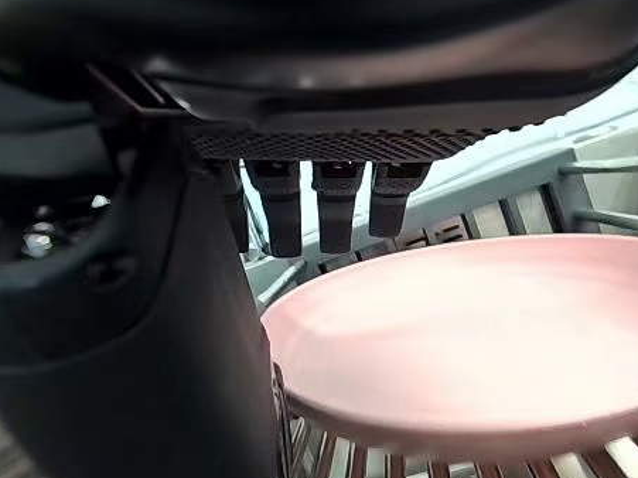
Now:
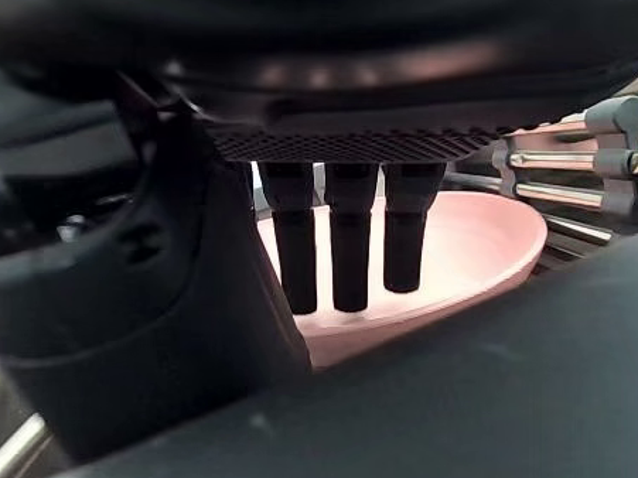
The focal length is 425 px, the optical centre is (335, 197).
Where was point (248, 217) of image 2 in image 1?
on the gripper
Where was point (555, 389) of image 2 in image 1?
out of view
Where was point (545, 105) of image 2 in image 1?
on the gripper
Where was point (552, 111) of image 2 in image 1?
on the gripper
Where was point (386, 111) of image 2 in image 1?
on the gripper
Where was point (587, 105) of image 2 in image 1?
on the gripper
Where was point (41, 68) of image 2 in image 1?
on the gripper
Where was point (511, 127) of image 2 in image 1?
on the gripper
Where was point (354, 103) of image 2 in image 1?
on the gripper
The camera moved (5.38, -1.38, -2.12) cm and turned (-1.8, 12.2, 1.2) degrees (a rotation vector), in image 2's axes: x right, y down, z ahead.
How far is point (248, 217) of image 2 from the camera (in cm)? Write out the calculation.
Match in image 1: it moves with the camera, so can't triangulate
Estimated depth ≈ 6.5 cm
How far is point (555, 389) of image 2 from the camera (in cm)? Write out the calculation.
Match in image 1: out of view, so can't triangulate
Estimated depth ≈ 4.3 cm
